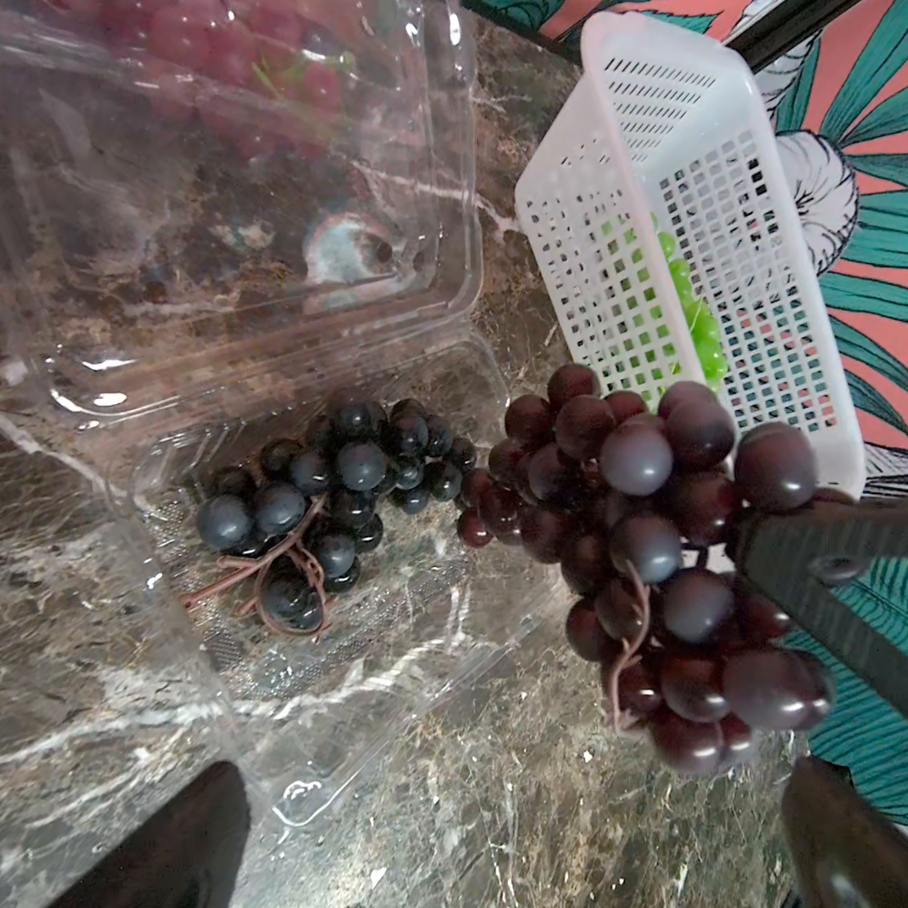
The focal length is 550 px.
how far ahead of the gripper tips is the container at (204, 168) along its axis
Report lengths in centimetres. Round it. Reply in plain English.
The fingertips would come level with the container at (204, 168) after a forward move of 21 centimeters.
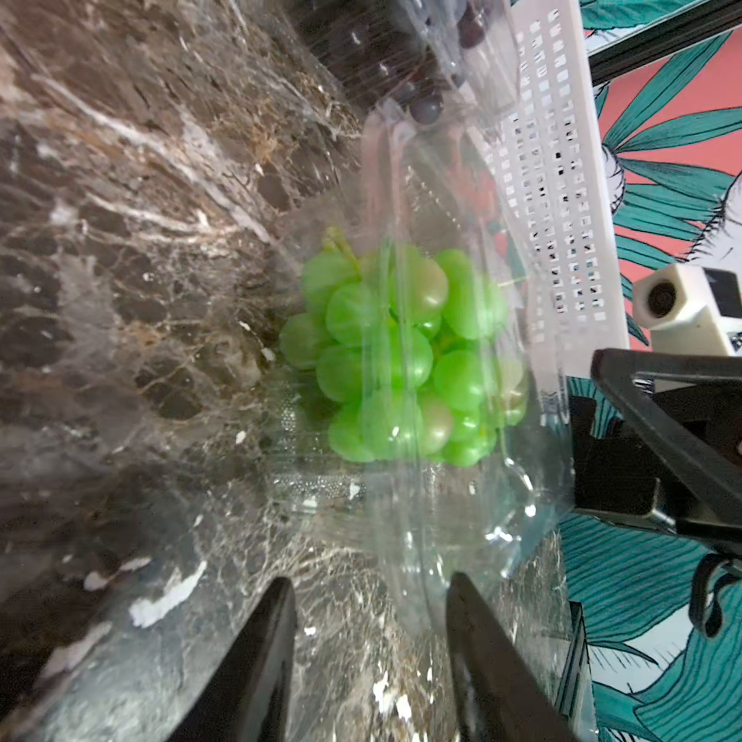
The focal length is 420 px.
how far ahead of the gripper tips is the white basket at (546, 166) along its axis
Report lengths in centimetres. Round it. Reply in plain English.
The fingertips would come level with the white basket after a forward move of 31 centimeters.
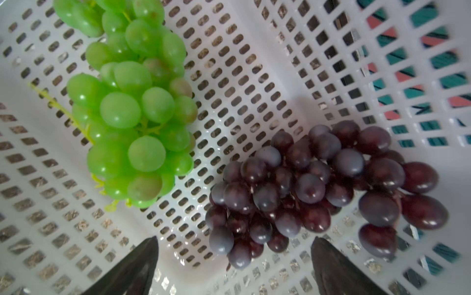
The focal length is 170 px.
how far ahead of the gripper tips is the white basket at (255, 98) along its axis
Report lengths in centimetres. Round it. Reply in plain English.
The fingertips would come level with the white basket after a forward move of 10 centimeters.
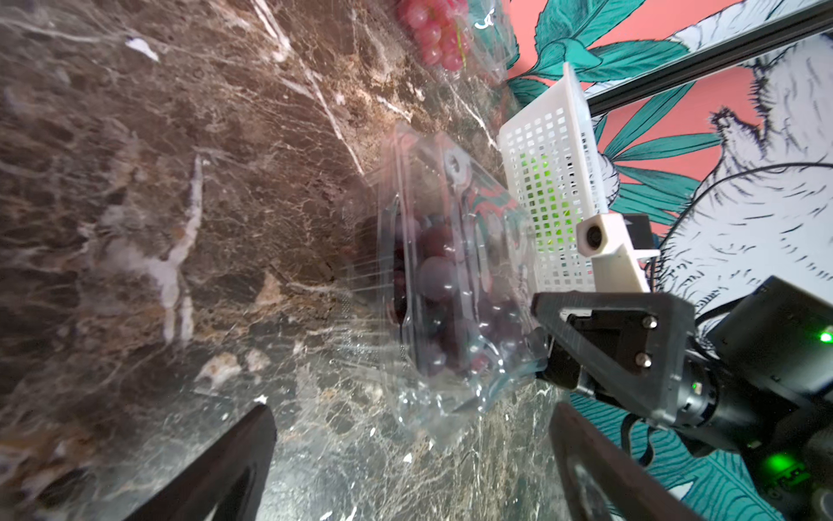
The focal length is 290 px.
how far ahead of the gripper tips is the white basket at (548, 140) along its axis
Report lengths in centimetres. Round it. Reply in plain English.
The fingertips would come level with the white basket after a forward move of 32 centimeters.
